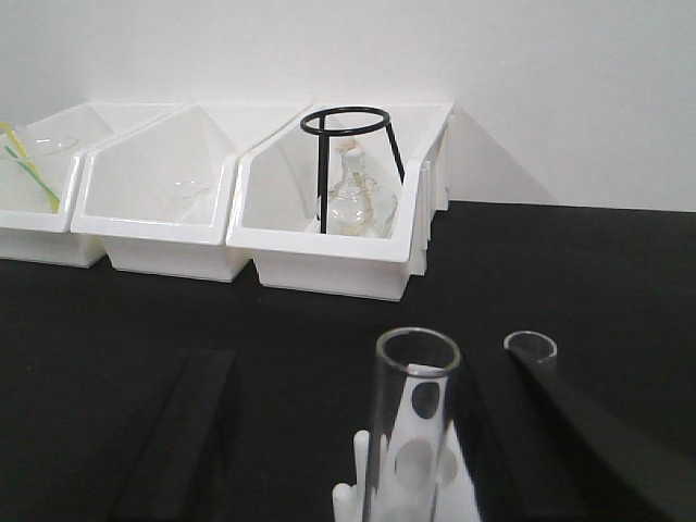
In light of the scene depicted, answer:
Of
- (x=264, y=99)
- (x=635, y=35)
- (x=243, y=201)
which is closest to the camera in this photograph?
(x=243, y=201)

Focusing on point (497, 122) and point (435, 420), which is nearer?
point (435, 420)

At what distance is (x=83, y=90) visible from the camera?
27.27 inches

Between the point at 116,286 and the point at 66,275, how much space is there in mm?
63

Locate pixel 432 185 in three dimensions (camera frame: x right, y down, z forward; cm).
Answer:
(8.1, -5.6, 51.7)

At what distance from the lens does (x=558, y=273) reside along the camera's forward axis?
0.463 meters

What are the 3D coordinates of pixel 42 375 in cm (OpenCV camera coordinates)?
(-22.3, 9.7, 39.8)

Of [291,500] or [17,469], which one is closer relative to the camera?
[291,500]

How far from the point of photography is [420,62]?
1.821 feet

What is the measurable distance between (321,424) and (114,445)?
26.9 centimetres

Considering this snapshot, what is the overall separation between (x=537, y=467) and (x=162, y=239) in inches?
16.79

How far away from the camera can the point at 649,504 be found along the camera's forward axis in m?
0.060

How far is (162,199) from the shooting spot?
57.8 centimetres

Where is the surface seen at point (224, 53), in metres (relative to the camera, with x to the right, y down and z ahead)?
(-0.139, -0.215, 0.614)

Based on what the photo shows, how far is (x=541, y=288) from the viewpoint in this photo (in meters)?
0.446

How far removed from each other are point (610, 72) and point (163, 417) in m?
0.539

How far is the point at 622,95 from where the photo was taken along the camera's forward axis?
515 millimetres

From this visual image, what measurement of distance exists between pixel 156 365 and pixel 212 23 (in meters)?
0.391

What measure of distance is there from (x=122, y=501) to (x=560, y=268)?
1.491ft

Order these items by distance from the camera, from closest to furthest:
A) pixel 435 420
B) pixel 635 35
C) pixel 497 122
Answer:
pixel 435 420, pixel 635 35, pixel 497 122

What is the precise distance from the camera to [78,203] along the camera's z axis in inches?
19.29

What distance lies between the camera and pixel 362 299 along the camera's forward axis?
17.74 inches

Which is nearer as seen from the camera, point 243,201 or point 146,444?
point 146,444
